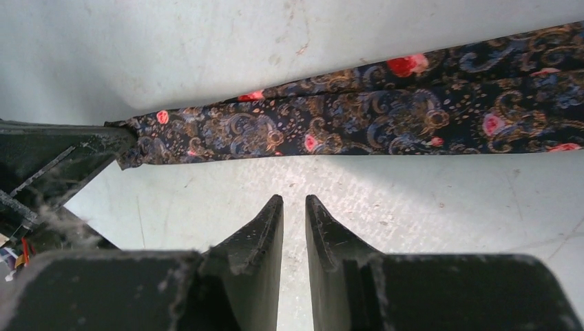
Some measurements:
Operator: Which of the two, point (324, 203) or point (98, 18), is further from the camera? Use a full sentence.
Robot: As for point (324, 203) and point (98, 18), the farther away is point (98, 18).
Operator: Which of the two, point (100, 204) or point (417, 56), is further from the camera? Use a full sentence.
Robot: As for point (100, 204) and point (417, 56), the farther away is point (100, 204).
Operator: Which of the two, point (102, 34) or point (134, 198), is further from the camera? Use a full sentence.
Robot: As for point (102, 34) and point (134, 198), the farther away is point (134, 198).
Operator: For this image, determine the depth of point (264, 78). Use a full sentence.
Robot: Point (264, 78) is at a depth of 178 millimetres.
